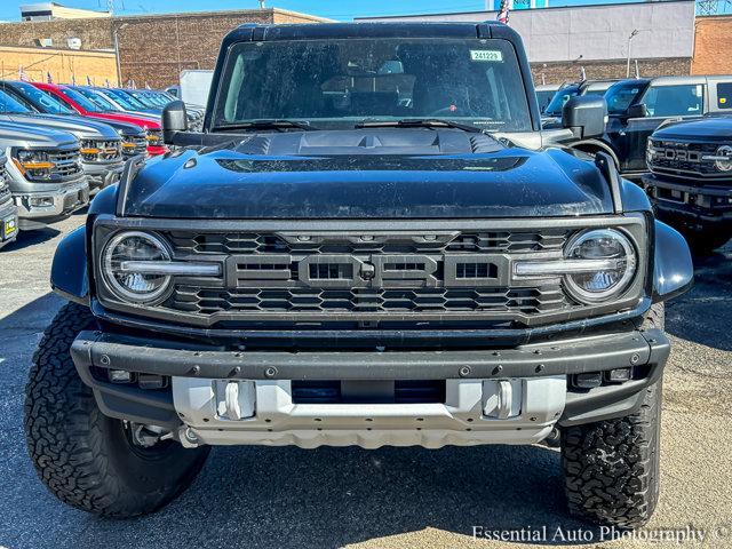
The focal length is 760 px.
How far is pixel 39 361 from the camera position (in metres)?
2.82

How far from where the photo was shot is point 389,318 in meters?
2.35

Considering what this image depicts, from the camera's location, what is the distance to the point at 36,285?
693 centimetres

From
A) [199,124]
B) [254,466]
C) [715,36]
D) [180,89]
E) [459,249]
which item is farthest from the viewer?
[715,36]

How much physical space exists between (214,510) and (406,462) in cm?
89

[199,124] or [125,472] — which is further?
[199,124]

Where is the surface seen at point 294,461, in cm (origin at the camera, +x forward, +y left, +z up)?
(351, 33, -86)

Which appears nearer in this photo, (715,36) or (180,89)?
(180,89)

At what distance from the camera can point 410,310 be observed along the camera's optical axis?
2.37 m

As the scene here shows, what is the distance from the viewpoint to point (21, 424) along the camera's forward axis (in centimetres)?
387

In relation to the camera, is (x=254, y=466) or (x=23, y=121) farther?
(x=23, y=121)

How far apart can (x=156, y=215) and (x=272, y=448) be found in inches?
62.0

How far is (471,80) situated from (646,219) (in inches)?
63.4

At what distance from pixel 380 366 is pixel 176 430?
0.74m

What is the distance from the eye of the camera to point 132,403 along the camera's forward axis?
250 centimetres

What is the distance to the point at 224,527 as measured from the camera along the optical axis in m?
2.99

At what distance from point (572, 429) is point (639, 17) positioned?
42207 millimetres

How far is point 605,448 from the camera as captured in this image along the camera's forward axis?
8.89ft

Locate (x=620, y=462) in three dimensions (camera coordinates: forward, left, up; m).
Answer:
(2.71, -0.90, -0.67)

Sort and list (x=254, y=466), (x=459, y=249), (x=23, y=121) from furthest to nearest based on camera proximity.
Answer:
(x=23, y=121), (x=254, y=466), (x=459, y=249)

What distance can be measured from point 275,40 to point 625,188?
2182 mm

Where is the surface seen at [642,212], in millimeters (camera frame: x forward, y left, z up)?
(2471, -893, 202)

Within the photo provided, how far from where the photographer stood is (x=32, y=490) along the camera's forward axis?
327 cm
